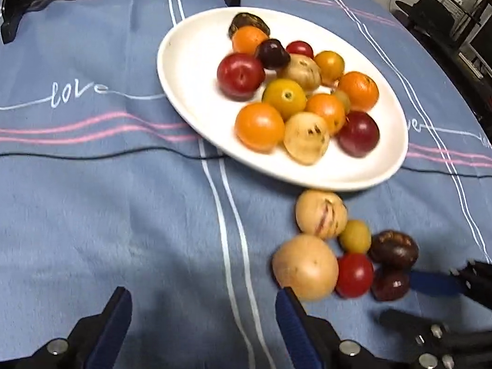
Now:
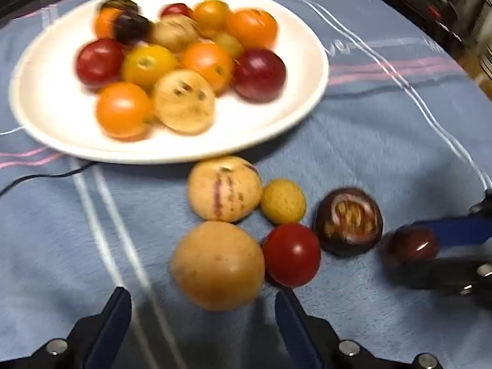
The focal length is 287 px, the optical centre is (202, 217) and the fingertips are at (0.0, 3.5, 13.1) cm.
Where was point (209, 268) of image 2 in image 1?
[308, 269]
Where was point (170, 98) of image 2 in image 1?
[303, 134]
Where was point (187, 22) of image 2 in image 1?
[314, 67]
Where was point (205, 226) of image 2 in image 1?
[308, 237]
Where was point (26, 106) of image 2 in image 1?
[172, 86]
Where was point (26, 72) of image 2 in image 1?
[167, 52]
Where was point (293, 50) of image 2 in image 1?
[385, 120]
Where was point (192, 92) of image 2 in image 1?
[319, 135]
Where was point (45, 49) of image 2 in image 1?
[181, 36]
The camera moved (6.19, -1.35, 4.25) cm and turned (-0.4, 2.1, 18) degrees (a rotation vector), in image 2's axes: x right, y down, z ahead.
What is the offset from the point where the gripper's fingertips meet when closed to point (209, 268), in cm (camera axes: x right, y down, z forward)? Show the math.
Match in image 1: (308, 269)
Lens distortion: too large to triangulate
Depth ≈ 12.4 cm
Right of the camera = (x − centre x) × depth / focal length = (209 − 202) × 12.4 / 287 = 0.3 cm
Down from the camera = (y − centre y) × depth / focal length = (268 − 217) × 12.4 / 287 = 2.2 cm
Offset = (right, down, depth) − fingertips = (0.3, 2.2, 12.4) − (0.0, 3.5, 13.1) = (0.3, -1.3, -0.7) cm
Would the fingertips close on that exact spot? maybe
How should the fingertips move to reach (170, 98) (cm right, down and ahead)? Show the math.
Match in image 1: (303, 134)
Lens distortion: too large to triangulate
Depth ≈ 15.3 cm
Right of the camera ≈ -1.8 cm
Down from the camera ≈ -6.8 cm
Offset = (right, down, depth) − fingertips = (-1.8, -6.8, 15.3) − (0.0, 3.5, 13.1) = (-1.8, -10.3, 2.2) cm
Would the fingertips close on that exact spot? no
